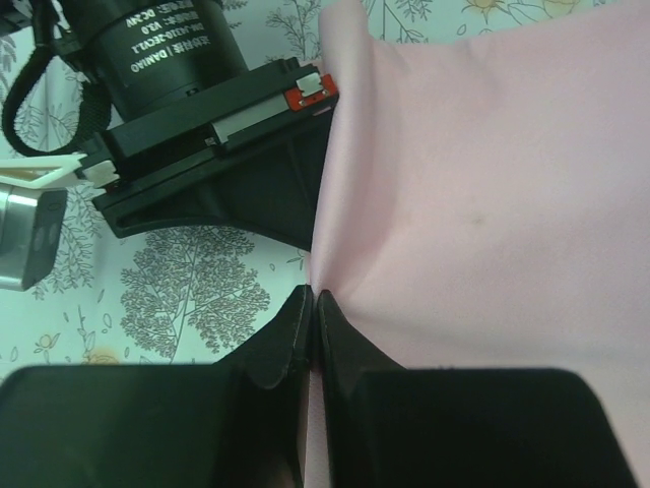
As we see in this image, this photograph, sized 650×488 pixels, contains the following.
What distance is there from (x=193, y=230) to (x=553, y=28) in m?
0.215

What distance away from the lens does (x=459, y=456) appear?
2.9 cm

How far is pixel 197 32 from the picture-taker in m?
0.145

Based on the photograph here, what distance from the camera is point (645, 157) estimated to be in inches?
7.20

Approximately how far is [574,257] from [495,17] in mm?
130

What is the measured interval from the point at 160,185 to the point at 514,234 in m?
0.160

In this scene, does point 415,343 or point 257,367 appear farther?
point 415,343

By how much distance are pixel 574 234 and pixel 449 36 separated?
0.395 ft

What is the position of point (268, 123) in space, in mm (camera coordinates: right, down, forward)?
(-18, -46, 148)

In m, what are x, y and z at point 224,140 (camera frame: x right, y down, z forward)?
(-0.033, -0.039, 0.144)

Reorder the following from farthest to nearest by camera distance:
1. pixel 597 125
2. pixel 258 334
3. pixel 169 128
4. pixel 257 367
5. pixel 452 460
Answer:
pixel 597 125
pixel 169 128
pixel 258 334
pixel 257 367
pixel 452 460

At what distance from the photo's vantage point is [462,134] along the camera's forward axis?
19.5 cm

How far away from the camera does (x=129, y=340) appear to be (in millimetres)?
231

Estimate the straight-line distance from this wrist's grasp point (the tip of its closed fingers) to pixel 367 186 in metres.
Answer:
0.060

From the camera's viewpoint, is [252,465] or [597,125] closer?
[252,465]

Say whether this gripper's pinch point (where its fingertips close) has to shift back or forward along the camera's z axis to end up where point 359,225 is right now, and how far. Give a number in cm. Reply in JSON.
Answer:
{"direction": "forward", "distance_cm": 2.9}

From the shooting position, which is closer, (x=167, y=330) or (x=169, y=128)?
(x=169, y=128)

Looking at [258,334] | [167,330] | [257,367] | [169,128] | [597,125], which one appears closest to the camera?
[257,367]

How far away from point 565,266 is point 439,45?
0.419 feet

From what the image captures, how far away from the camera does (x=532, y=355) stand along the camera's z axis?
184 millimetres

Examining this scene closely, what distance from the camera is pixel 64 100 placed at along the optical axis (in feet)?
0.804

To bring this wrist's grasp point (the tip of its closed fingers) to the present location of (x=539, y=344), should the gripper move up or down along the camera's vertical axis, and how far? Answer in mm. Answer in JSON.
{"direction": "down", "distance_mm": 27}

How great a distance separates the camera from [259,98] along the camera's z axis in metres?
0.143

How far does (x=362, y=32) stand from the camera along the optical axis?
162mm

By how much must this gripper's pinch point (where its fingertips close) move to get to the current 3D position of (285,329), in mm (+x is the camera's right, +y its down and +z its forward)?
(-6, 2, -50)

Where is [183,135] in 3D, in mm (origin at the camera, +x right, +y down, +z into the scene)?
(-47, -40, 140)

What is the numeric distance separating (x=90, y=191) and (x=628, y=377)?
0.299 m
